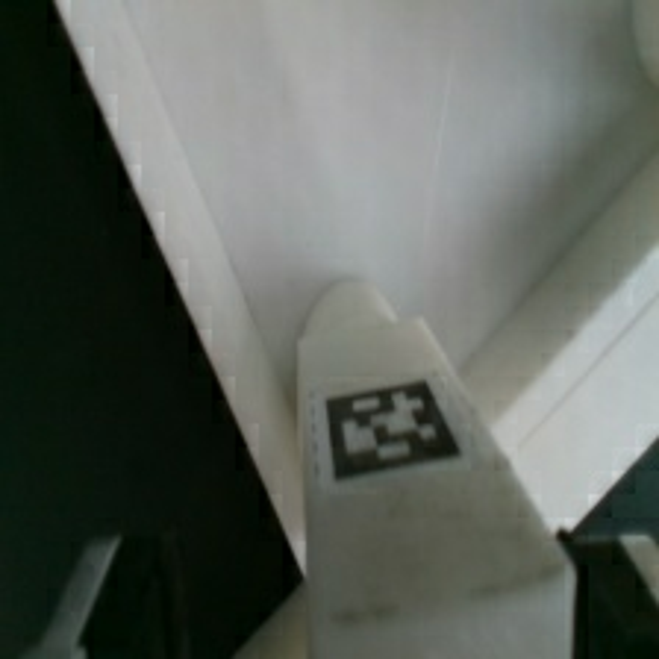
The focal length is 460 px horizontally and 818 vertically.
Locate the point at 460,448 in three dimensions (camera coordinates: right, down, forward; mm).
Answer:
(20, 11, 74)

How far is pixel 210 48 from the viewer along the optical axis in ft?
0.412

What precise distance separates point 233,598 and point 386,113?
3.90 inches

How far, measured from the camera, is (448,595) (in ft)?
0.178

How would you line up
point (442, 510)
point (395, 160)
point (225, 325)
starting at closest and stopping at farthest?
point (442, 510) < point (225, 325) < point (395, 160)

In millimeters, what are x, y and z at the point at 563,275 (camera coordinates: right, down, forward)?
(67, -8, 137)

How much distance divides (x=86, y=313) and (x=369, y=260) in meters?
0.083

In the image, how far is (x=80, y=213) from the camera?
0.431 feet

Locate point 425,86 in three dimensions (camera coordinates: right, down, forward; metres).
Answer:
(0.026, -0.038, 0.132)

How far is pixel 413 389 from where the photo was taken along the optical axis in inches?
3.52

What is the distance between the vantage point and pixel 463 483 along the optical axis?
0.068 metres

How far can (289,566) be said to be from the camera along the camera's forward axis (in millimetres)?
153

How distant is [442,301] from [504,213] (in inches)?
0.91

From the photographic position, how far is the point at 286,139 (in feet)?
0.429

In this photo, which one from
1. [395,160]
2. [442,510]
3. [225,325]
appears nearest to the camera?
[442,510]

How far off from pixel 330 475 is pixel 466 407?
1.03 inches

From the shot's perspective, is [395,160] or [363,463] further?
[395,160]

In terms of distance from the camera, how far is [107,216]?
0.132 metres

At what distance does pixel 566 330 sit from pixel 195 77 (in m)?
0.105

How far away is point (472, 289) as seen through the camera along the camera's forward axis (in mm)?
141

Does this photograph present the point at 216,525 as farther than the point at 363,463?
Yes

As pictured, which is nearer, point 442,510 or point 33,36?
point 442,510
